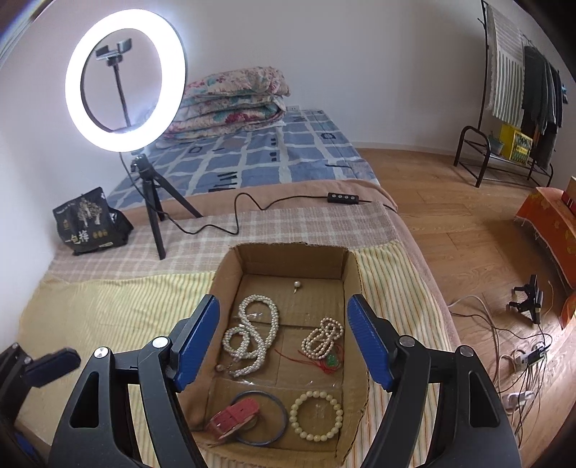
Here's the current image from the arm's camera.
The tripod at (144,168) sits 33.4 centimetres from the camera.
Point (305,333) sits 26.1 centimetres from the camera.
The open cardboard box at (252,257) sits 31.3 centimetres from the camera.
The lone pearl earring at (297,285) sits 30.8 centimetres from the camera.
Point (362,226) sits 39.9 centimetres from the camera.
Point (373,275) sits 31.2 centimetres from the camera.
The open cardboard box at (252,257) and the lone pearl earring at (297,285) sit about 7.5 centimetres from each other.
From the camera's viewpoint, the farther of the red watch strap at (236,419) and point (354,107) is point (354,107).
